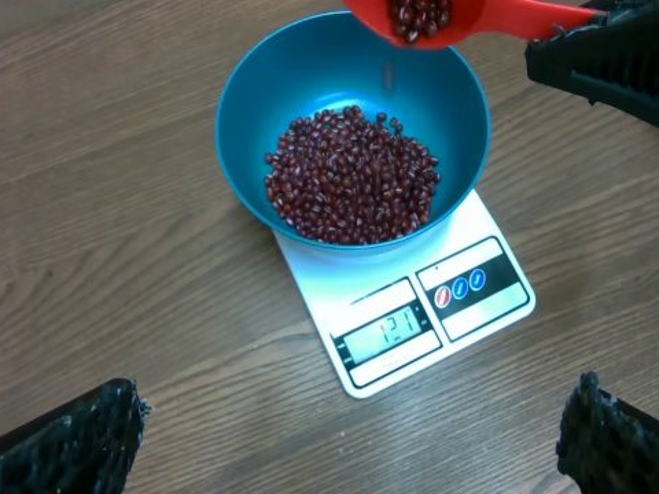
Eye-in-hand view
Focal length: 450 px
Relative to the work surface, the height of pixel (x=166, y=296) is zero inches.
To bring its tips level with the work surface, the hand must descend nine inches.
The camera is thirteen inches above the work surface.
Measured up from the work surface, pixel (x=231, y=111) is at four inches.
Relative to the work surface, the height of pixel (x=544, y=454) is zero inches.
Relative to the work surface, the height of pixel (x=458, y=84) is four inches.
